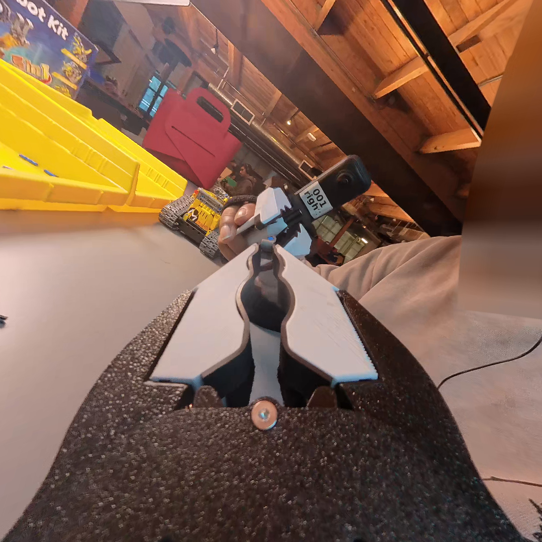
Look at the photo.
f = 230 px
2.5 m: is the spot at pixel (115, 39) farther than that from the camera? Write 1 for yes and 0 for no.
1
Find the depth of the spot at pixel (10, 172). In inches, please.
About 8 in
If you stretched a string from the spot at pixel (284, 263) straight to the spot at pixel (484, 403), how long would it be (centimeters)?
About 20 cm
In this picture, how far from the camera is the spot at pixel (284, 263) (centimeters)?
About 12 cm
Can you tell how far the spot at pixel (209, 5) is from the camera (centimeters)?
About 309 cm
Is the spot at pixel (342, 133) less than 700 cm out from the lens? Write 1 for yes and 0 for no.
1
